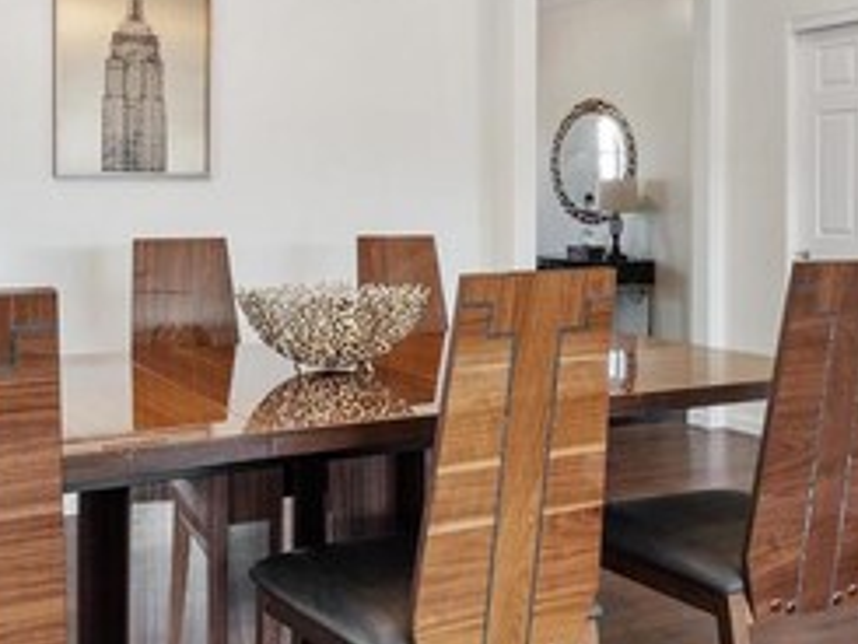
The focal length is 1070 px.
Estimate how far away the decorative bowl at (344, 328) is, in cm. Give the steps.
Edge pixels: (237, 307), (428, 313)
True span: about 37.3 cm
Apparent span = sqrt((428 - 237)^2 + (313 - 307)^2) = 191 px
Distance from the camera = focal length * true span / apparent span = 1070 * 37.3 / 191 = 209.0 cm
